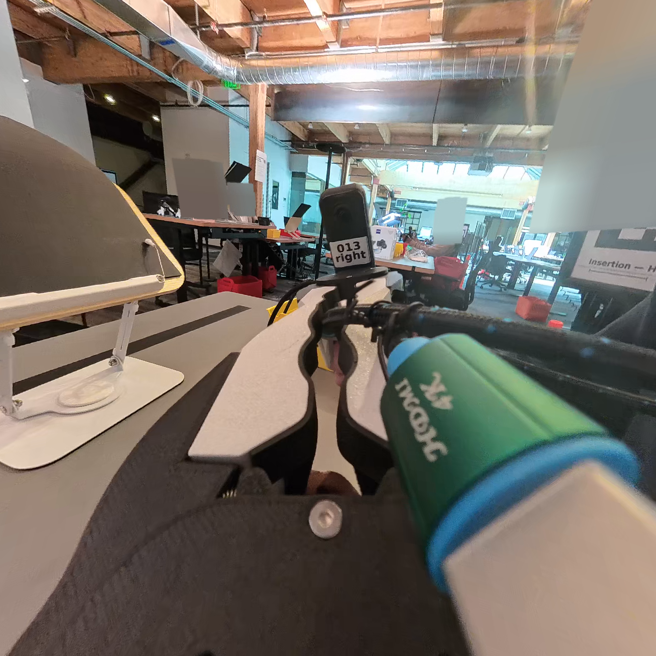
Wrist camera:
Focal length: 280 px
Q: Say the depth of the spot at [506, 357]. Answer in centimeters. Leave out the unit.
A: 6.1
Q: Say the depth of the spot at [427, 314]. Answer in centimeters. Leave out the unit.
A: 8.7
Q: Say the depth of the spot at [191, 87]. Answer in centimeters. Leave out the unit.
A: 462.7
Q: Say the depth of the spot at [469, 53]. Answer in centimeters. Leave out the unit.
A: 287.8
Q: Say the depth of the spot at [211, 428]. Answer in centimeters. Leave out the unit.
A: 6.9
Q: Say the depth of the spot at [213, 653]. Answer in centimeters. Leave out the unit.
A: 3.6
